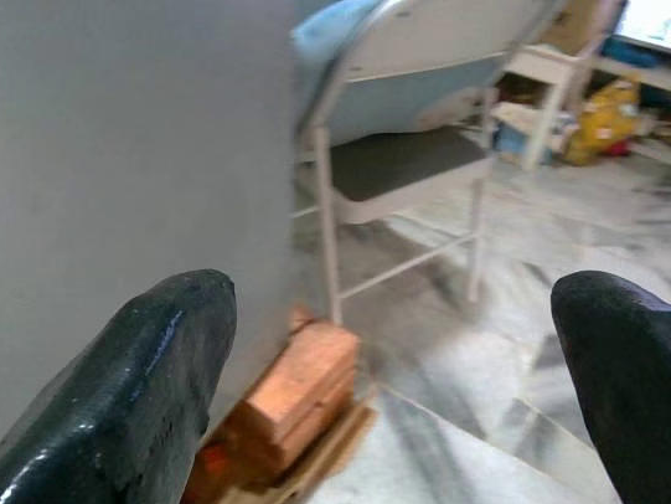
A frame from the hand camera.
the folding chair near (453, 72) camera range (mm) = 859
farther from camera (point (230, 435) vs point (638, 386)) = point (230, 435)
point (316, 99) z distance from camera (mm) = 716
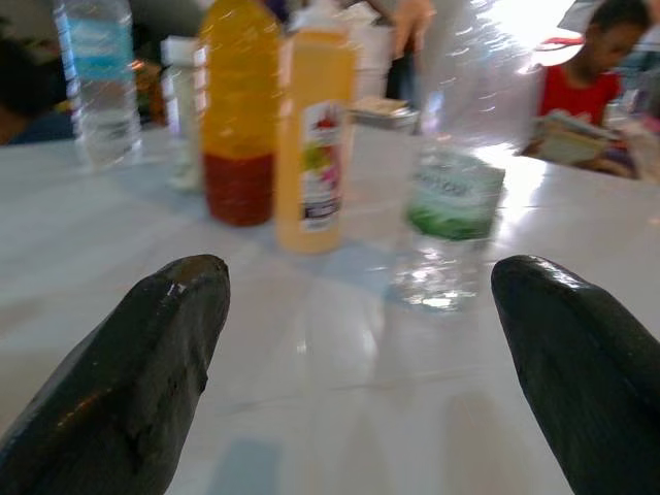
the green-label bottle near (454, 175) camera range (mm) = 226
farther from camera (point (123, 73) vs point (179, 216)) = point (123, 73)
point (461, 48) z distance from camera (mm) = 211
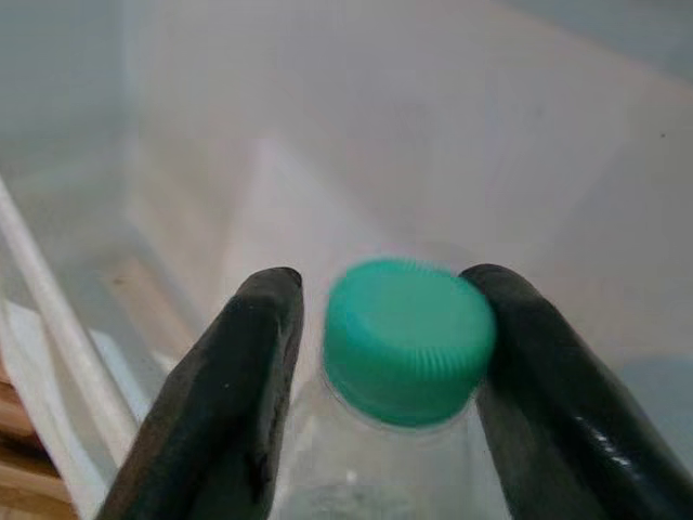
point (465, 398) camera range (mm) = 78
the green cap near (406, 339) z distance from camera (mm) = 73
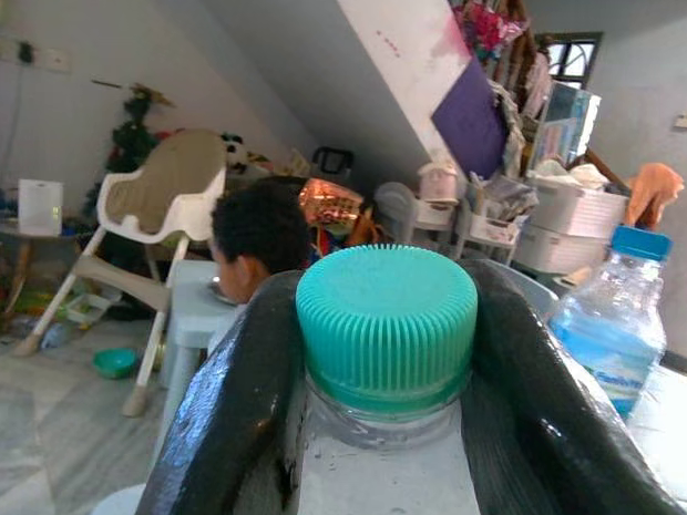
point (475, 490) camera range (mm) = 73
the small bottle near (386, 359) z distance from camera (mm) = 65
